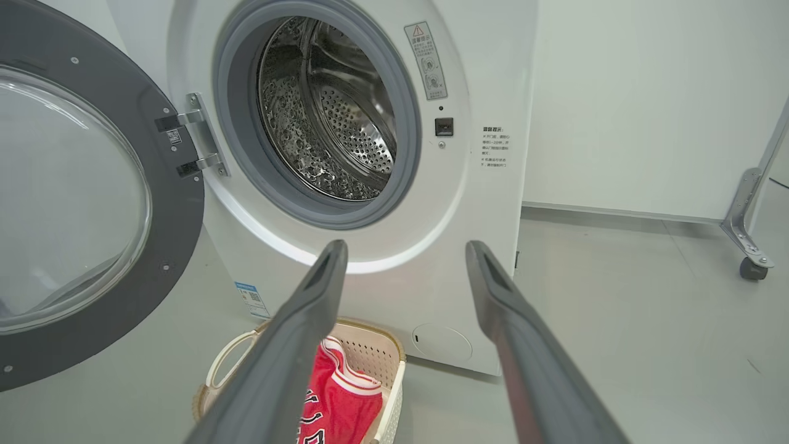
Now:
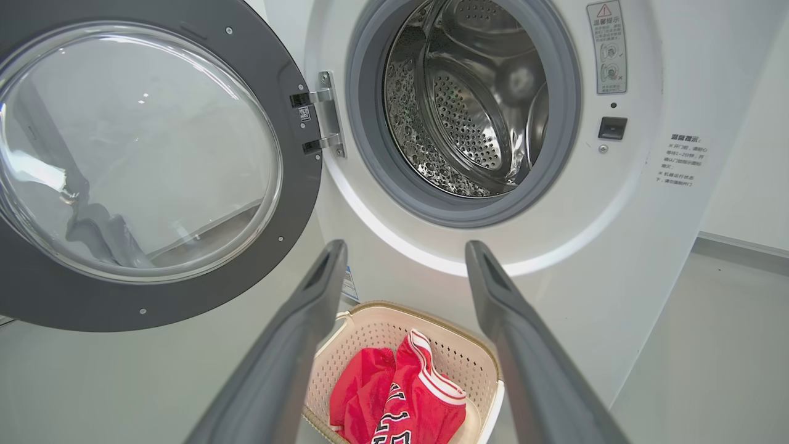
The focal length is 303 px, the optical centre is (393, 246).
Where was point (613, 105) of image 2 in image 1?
[440, 108]
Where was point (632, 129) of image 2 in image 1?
[458, 126]
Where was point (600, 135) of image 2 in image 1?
[437, 134]
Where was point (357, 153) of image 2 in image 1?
[240, 171]
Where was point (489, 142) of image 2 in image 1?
[381, 148]
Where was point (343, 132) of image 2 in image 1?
[222, 152]
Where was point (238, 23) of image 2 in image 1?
[83, 52]
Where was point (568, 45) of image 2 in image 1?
[396, 61]
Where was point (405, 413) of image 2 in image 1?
[319, 414]
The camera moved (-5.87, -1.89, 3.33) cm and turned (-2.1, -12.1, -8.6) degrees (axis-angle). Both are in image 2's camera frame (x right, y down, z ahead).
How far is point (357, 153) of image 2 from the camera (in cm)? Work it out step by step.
Same point in image 1: (240, 171)
Lens distortion: small
With the camera's turn undone = (240, 171) rotated by (2.1, 12.1, 8.6) degrees = (325, 149)
Disparity in x = 325 - 357 = -32 px
Pixels from centre = 325 - 393 = -68 px
Depth = (focal length * move right - pixels from centre * move ahead) / disparity = (303 * (-5.87) - (-68) * 3.33) / (-32) = (-1778.61 - (-226.44)) / (-32) = -1552.17 / (-32) = 48.5 cm
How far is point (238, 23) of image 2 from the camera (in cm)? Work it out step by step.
Same point in image 1: (83, 52)
Lens distortion: too large to triangulate
Depth: about 33.1 cm
